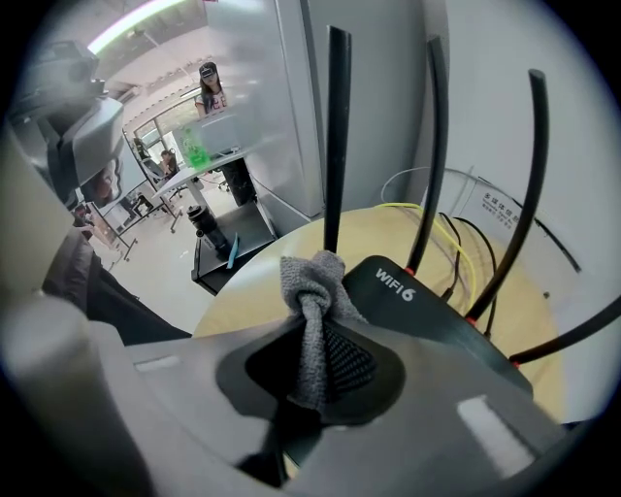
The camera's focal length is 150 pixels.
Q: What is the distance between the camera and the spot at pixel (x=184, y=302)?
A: 1.056 m
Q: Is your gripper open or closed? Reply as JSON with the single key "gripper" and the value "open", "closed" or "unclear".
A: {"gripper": "unclear"}
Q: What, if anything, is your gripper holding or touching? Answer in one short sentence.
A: A grey knotted cloth is at my gripper and appears to be touching it.
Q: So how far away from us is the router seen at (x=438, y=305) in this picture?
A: 0.100 m
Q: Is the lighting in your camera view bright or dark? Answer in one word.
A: Bright
